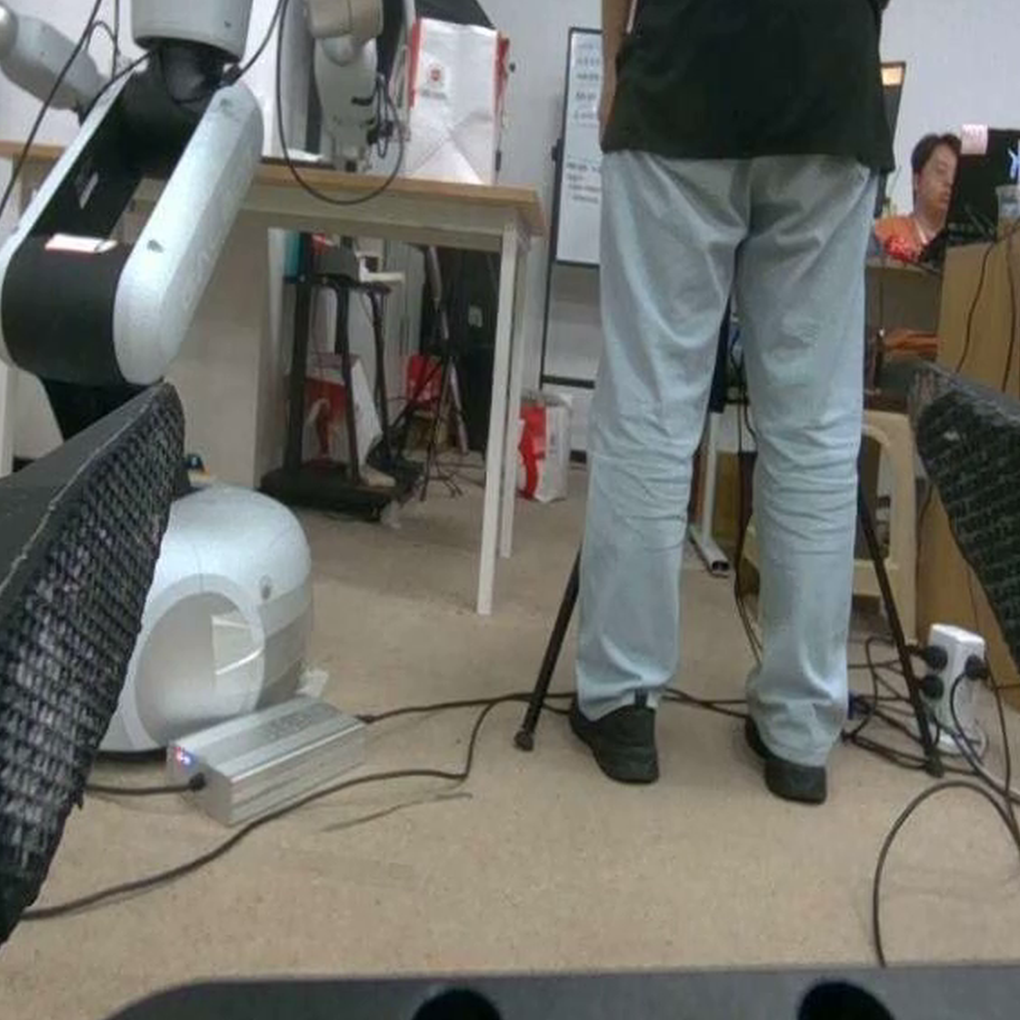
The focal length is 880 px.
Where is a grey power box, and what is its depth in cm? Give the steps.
Location: (268, 758)
Endpoints: (196, 786), (364, 726)
Apparent size = √((364 − 196)² + (786 − 726)²) = 178 px
True size ≈ 21.9 cm
Depth = focal length × true size / apparent size = 880 × 21.9 / 178 = 108.3 cm
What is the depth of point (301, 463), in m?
2.535
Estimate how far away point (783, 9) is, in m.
1.107
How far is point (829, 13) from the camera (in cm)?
111.3
